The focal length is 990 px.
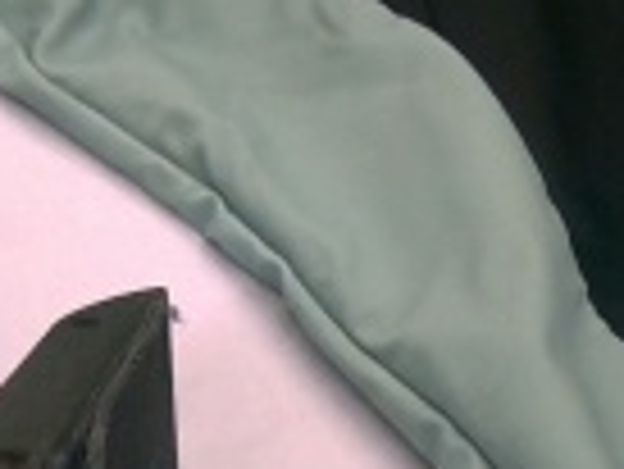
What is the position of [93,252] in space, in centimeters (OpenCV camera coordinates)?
(-4.4, 0.4, 20.4)

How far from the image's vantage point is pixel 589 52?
0.27 m

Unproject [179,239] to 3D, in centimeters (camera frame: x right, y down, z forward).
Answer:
(-2.7, 0.1, 21.0)

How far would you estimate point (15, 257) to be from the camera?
0.653ft

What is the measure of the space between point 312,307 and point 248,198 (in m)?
0.03

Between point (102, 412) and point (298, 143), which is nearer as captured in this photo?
point (102, 412)

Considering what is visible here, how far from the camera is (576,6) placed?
0.901 ft

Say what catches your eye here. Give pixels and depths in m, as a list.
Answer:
- green panel [398,234]: 0.202 m

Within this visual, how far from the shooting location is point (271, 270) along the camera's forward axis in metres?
0.20

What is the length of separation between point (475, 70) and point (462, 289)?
2.86 inches

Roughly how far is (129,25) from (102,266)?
0.06 metres

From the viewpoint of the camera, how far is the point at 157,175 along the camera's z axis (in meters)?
0.21

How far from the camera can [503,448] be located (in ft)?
0.57

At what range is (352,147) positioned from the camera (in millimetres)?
215

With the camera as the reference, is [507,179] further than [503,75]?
No

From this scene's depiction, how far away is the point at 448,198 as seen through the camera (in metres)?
0.20

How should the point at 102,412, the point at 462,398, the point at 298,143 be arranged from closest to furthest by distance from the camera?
the point at 102,412 < the point at 462,398 < the point at 298,143

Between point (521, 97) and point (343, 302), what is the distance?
81 mm
